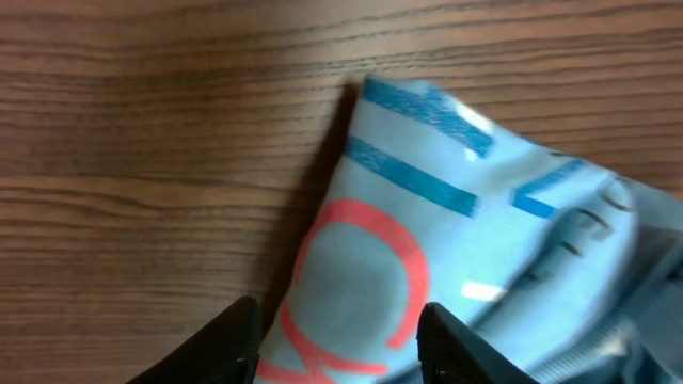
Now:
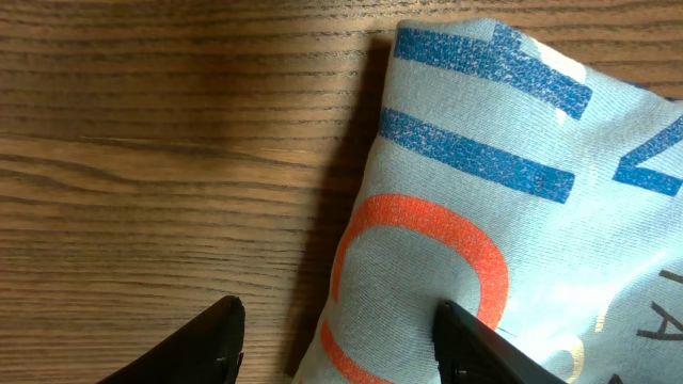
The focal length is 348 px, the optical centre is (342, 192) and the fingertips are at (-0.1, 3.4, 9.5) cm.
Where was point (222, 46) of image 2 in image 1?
[228, 101]
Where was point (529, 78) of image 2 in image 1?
[449, 125]
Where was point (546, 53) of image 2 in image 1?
[463, 109]
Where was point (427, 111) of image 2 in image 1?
[378, 140]
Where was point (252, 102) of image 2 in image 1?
[250, 142]
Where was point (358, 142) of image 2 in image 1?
[322, 170]
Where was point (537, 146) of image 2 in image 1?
[453, 174]
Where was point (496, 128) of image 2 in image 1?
[425, 157]
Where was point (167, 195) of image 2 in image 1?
[183, 218]
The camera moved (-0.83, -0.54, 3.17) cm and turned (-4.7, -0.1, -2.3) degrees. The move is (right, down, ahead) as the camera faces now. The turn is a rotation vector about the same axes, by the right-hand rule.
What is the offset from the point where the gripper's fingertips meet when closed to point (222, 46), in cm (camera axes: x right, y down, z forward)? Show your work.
Same point in image 1: (228, 101)
Lens distortion: small
Corrected for the turn = (228, 101) rotated by (4.7, 0.1, 2.3) degrees = (230, 65)
Parallax in y = 65 - 46 = 19 px
Pixels from centre = 65 - 192 = -127 px
Depth = (focal length * move down - pixels from centre * move ahead) / parallax = (348 * (-0.54) - (-127) * 3.17) / 19 = (-187.92 - (-402.59)) / 19 = 214.67 / 19 = 11.3 cm
Right of the camera = (x - centre x) * depth / focal length = (222 - 342) * 11.3 / 348 = -3.9 cm
Down from the camera = (y - centre y) * depth / focal length = (46 - 192) * 11.3 / 348 = -4.7 cm
From the fingertips = (right, down, depth) - fingertips = (-3.9, -4.7, 11.3) - (-0.1, 3.4, 9.5) = (-3.8, -8.1, 1.8) cm
Between the fingers? no
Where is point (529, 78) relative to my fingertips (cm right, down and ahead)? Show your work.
Same point in image 1: (449, 125)
Lens distortion: small
Corrected for the turn = (449, 125) rotated by (4.7, 0.1, 2.3) degrees = (455, 99)
Parallax in x = 455 - 529 = -74 px
Pixels from centre = 455 - 342 = 113 px
Depth = (focal length * move right - pixels from centre * move ahead) / parallax = (348 * (-0.83) - 113 * 3.17) / (-74) = (-288.84 - 358.21) / (-74) = -647.05 / (-74) = 8.7 cm
Right of the camera = (x - centre x) * depth / focal length = (529 - 342) * 8.7 / 348 = 4.7 cm
Down from the camera = (y - centre y) * depth / focal length = (78 - 192) * 8.7 / 348 = -2.9 cm
From the fingertips = (right, down, depth) - fingertips = (4.7, -2.9, 8.7) - (-0.1, 3.4, 9.5) = (4.8, -6.3, -0.8) cm
Between the fingers? no
